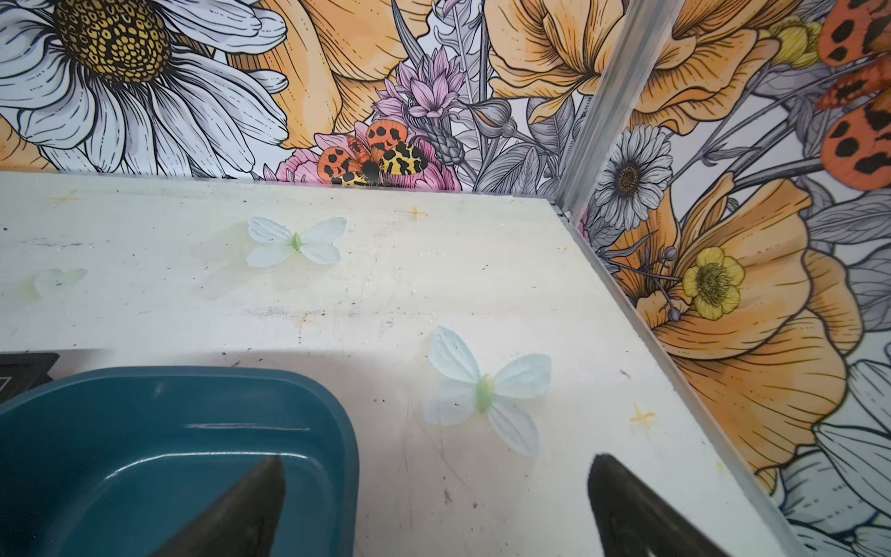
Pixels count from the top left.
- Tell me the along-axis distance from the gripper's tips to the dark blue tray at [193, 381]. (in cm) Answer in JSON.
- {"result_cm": 5.8}
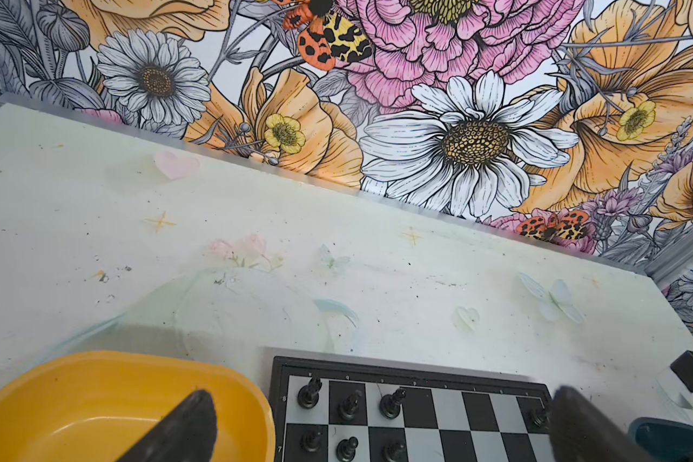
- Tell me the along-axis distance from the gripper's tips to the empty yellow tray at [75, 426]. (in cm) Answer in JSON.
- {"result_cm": 10.3}
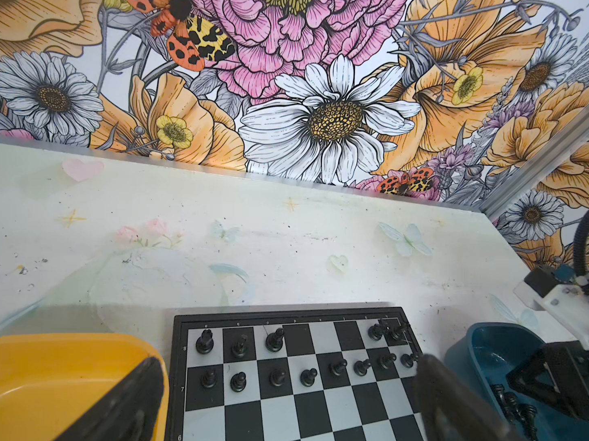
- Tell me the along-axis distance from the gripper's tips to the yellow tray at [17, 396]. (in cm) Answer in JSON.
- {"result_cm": 8.5}
